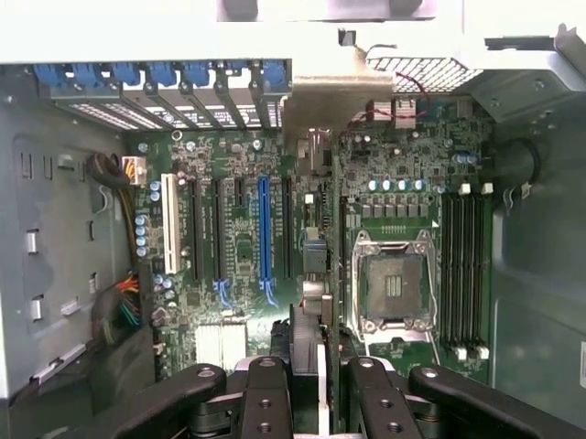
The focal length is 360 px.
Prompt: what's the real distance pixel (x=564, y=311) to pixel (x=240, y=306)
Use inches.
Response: 9.7

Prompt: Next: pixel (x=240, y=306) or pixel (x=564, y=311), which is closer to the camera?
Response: pixel (x=564, y=311)

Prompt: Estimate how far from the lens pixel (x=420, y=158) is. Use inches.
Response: 12.7

